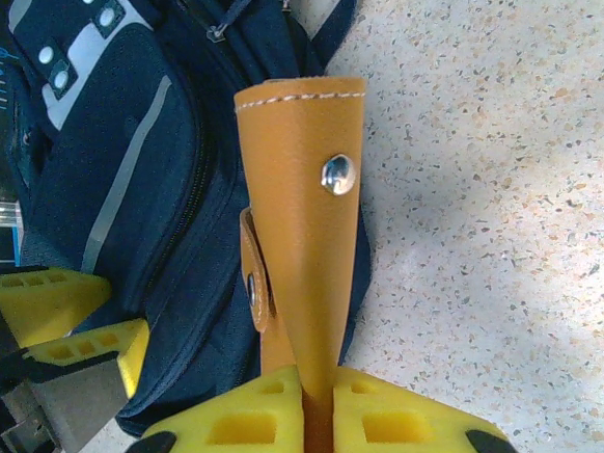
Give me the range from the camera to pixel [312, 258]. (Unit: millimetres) 70 millimetres
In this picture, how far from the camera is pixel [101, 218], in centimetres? 26.7 centimetres
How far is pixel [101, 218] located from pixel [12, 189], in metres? 0.704 metres
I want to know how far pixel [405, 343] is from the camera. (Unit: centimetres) 20.8 centimetres
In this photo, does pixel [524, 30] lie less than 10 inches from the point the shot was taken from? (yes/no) Yes
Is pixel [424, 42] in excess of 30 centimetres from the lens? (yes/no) No
